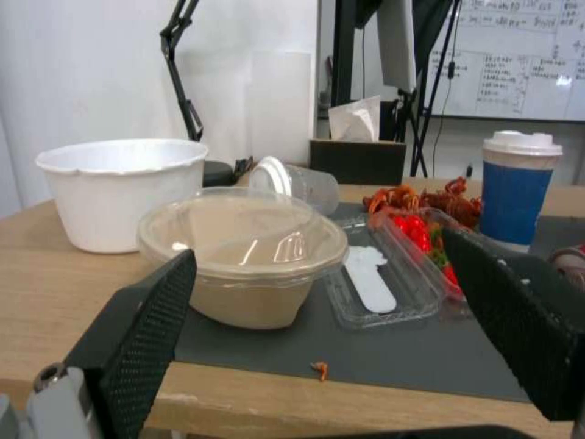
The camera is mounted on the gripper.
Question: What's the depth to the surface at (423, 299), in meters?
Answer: 0.296 meters

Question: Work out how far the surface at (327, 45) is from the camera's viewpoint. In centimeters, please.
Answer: 232.6 centimeters

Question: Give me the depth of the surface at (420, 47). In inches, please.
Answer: 48.3 inches

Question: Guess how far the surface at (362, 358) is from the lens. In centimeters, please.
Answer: 24.7 centimeters

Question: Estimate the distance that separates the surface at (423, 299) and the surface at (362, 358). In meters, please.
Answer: 0.092 meters

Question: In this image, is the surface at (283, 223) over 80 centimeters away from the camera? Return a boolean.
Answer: false

